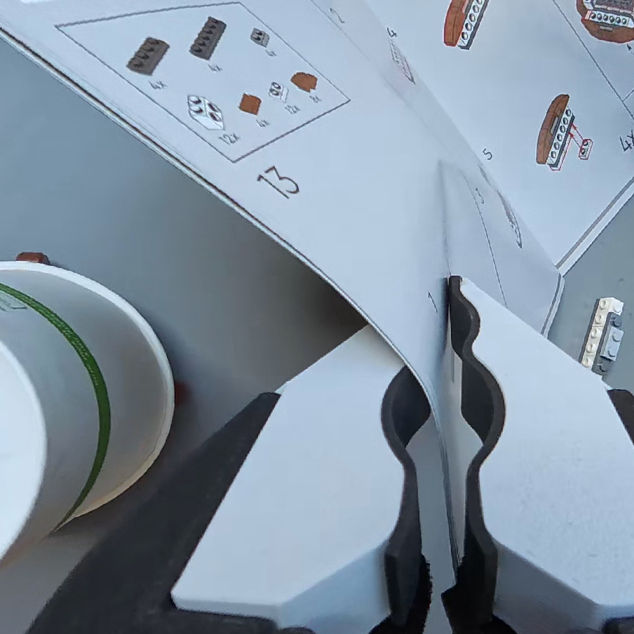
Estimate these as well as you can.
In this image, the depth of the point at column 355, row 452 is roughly eight centimetres.
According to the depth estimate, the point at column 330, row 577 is seven centimetres from the camera.
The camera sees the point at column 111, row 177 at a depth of twenty-four centimetres.
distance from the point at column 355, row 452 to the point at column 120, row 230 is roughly eighteen centimetres
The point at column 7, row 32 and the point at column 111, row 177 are fifteen centimetres apart.
